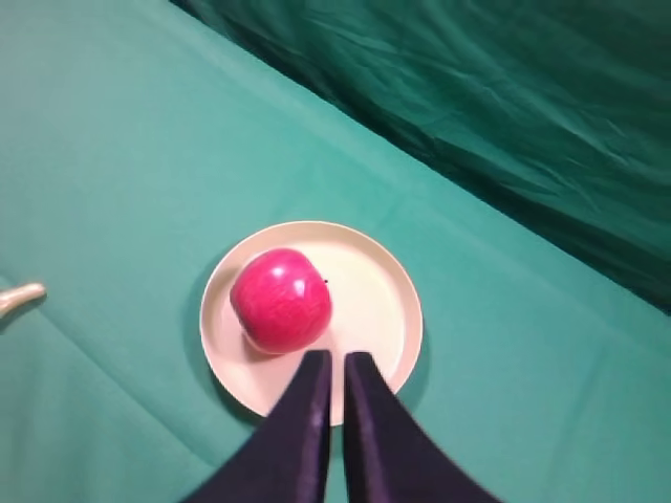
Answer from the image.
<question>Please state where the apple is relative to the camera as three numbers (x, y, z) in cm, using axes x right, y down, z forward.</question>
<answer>(-3.7, 3.8, 35.9)</answer>
